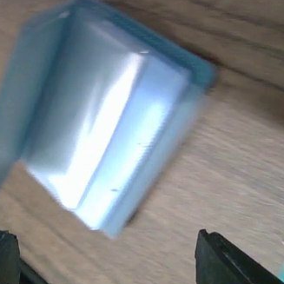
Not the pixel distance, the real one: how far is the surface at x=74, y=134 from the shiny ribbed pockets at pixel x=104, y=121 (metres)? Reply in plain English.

As the crow flies, the surface at x=74, y=134 to the shiny ribbed pockets at pixel x=104, y=121 is 0.018 m.

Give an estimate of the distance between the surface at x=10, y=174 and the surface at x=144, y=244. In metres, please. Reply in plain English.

In the real scene, the surface at x=10, y=174 and the surface at x=144, y=244 are separated by 0.106 m, point to point.

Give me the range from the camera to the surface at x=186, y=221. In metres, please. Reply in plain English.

From the viewpoint of this photo, the surface at x=186, y=221 is 0.171 m away.

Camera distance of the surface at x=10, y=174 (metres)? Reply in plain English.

The distance between the lens and the surface at x=10, y=174 is 0.228 m.

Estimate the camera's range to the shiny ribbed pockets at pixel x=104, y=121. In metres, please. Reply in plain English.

In this image, the depth of the shiny ribbed pockets at pixel x=104, y=121 is roughly 0.155 m.

